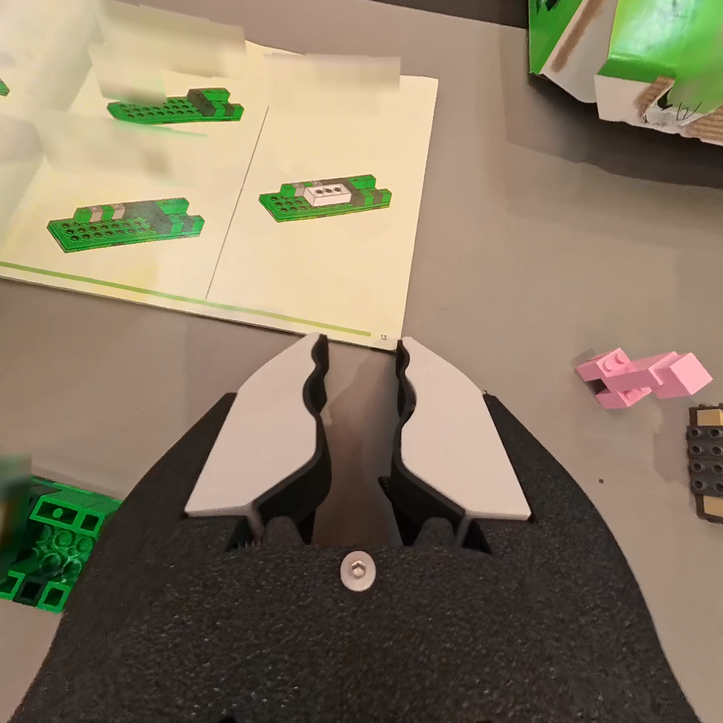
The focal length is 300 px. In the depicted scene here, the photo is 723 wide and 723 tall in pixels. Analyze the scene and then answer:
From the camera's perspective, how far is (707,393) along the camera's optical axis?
0.16 m

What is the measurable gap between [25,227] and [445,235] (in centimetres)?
21.1

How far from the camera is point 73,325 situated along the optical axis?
0.14 m

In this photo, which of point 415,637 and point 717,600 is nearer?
point 415,637

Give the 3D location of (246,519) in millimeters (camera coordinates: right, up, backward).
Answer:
(-23, -32, -62)

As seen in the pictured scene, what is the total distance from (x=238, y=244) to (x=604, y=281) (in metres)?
0.20

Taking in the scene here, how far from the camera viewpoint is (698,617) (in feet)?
0.43

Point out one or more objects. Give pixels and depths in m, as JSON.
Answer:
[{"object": "green lego build", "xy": [51, 540], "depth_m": 0.116}]

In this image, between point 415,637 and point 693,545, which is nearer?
point 415,637

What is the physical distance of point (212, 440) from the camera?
7.7 centimetres

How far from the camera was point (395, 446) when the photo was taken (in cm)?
7.7

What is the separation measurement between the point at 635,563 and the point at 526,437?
0.12m

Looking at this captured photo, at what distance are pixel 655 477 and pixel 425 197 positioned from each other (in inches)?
7.27

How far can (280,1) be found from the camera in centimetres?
19.9

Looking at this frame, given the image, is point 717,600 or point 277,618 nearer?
point 277,618

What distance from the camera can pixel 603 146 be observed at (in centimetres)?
19.3

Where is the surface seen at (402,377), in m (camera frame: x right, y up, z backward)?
(0.014, -0.005, -0.101)

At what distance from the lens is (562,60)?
0.18 m
